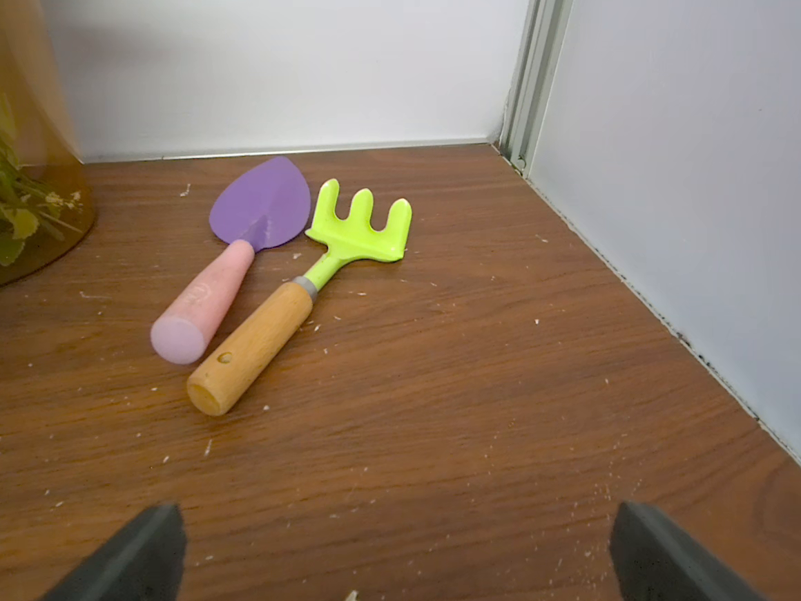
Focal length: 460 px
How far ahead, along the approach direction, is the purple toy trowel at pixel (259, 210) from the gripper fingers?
28.6 centimetres.
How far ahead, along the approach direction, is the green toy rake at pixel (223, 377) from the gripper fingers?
11.8 centimetres.
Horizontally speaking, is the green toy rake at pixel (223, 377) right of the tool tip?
No.
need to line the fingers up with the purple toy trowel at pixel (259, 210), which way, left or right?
Left.
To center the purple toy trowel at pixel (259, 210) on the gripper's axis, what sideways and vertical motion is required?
9.6 centimetres to the left, 3.8 centimetres down.
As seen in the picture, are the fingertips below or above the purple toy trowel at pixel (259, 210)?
Below.
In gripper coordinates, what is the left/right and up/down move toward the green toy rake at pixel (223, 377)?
7.8 centimetres to the left, 5.7 centimetres down.
